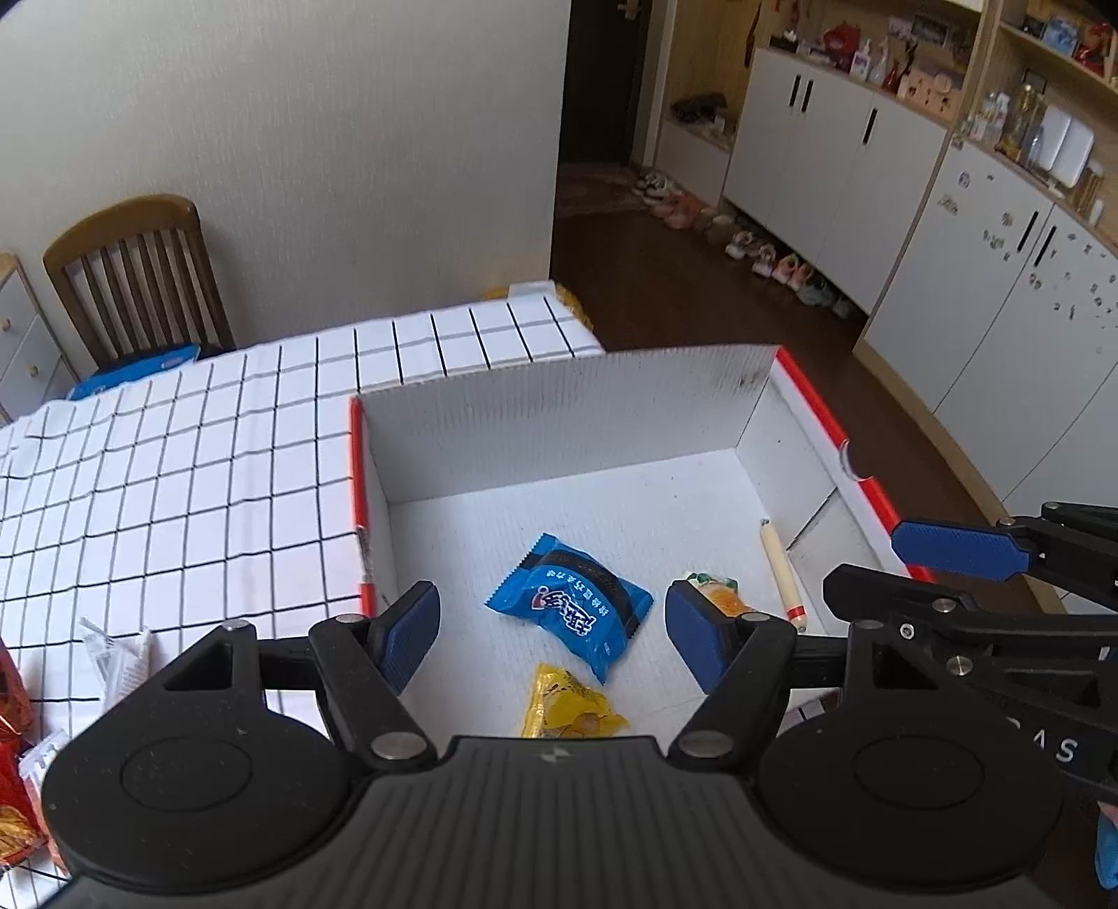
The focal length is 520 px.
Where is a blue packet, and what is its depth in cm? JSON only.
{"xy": [570, 614], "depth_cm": 25.4}
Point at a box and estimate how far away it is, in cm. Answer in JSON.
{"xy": [560, 391], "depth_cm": 28.6}
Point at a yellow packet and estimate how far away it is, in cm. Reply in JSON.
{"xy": [570, 714], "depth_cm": 22.0}
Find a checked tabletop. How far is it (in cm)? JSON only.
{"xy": [175, 475], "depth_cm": 32.2}
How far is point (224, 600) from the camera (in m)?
0.270
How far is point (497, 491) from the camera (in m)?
0.334
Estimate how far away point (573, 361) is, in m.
0.272
